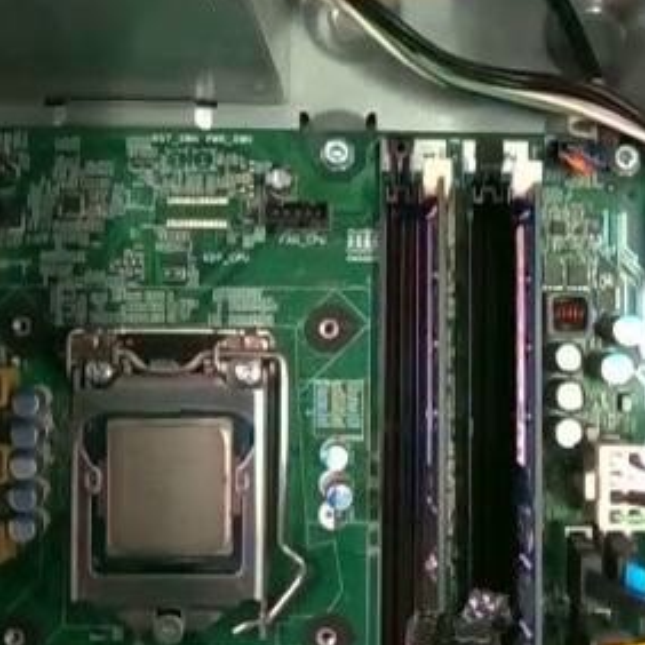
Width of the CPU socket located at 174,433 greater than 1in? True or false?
true
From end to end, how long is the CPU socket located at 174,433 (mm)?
67mm, roughly.
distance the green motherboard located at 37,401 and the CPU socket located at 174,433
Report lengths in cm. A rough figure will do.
Roughly 3cm.
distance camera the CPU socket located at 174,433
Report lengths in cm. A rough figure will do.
About 22cm.
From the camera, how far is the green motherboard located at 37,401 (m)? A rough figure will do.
About 0.21m.
